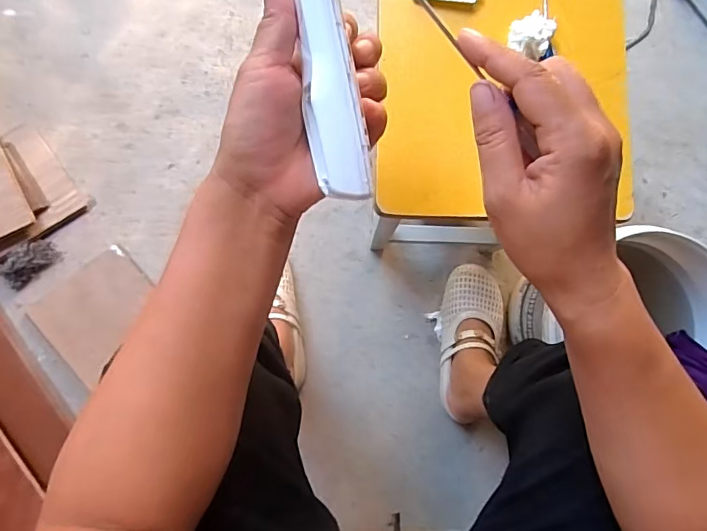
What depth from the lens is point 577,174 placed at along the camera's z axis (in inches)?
8.67

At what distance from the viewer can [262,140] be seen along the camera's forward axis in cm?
27.4

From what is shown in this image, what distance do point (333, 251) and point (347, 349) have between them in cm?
16.6

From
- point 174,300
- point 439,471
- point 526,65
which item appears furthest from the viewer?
point 439,471

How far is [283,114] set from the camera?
0.278 metres

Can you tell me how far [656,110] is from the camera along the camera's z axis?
2.805 ft

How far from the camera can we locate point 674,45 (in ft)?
2.736

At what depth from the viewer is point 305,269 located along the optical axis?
83.9cm

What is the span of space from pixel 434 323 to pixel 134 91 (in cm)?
66.1

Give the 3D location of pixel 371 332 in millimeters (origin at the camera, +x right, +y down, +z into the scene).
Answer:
(35, 111, 833)

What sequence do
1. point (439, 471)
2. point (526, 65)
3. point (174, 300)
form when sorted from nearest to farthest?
point (526, 65), point (174, 300), point (439, 471)

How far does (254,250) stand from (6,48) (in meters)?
0.861

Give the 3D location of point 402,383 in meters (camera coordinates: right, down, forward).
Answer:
(0.088, 0.197, 0.832)

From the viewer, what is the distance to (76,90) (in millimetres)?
880

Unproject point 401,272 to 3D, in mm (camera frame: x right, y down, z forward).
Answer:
(87, 10, 842)

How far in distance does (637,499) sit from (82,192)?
2.866 feet

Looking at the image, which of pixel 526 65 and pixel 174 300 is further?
pixel 174 300

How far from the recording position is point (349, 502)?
0.801 m

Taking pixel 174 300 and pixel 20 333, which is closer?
pixel 174 300

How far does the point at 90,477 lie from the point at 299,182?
0.630 feet

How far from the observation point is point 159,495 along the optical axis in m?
0.285

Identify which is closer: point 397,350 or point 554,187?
point 554,187

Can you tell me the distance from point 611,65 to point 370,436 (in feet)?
2.130
